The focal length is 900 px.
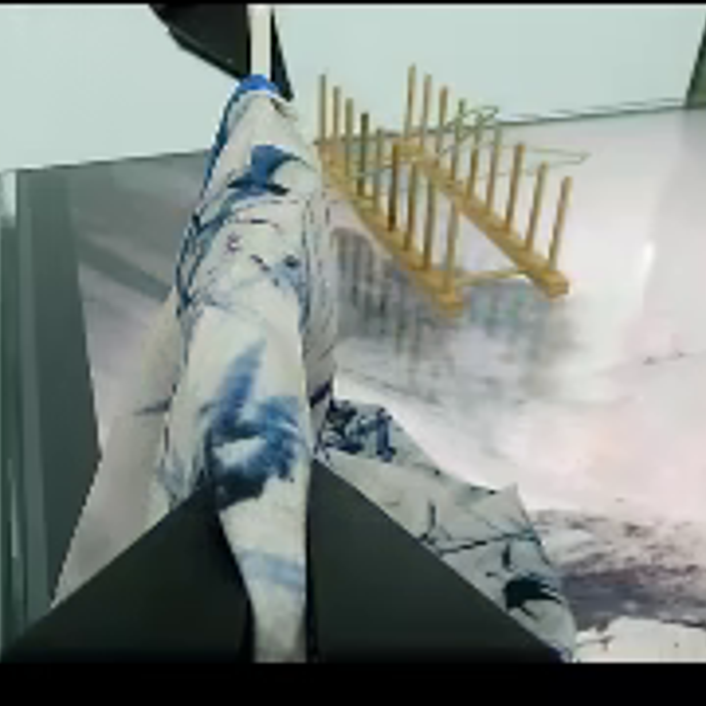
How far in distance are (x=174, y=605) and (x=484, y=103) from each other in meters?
1.145

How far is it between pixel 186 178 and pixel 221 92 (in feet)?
0.385

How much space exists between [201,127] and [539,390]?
1.858 feet

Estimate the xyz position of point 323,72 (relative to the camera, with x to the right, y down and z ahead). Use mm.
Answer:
(-36, -337, 1091)

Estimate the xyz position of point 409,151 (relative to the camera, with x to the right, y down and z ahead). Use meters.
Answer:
(0.063, -0.226, 1.023)

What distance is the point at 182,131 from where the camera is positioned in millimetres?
1066

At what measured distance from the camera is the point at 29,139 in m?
1.015

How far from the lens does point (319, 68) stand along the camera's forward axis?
3.567 ft

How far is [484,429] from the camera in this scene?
26.46 inches

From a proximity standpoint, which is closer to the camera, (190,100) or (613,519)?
(613,519)

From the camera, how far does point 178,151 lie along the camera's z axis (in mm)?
1073

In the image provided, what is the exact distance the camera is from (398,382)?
71.7 centimetres

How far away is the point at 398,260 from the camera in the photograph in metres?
0.879

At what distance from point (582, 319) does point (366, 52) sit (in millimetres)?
475

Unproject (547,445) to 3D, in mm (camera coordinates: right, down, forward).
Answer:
(139, 67, 662)

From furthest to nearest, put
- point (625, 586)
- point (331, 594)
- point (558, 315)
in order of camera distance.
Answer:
point (558, 315) → point (625, 586) → point (331, 594)

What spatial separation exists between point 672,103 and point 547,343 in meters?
0.646

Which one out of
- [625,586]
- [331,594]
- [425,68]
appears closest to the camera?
[331,594]

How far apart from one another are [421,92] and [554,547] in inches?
28.49

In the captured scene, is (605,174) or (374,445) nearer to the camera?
(374,445)

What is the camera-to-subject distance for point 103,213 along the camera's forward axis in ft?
3.075

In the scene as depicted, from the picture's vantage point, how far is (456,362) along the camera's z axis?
2.435 feet

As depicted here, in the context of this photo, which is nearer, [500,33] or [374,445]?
[374,445]
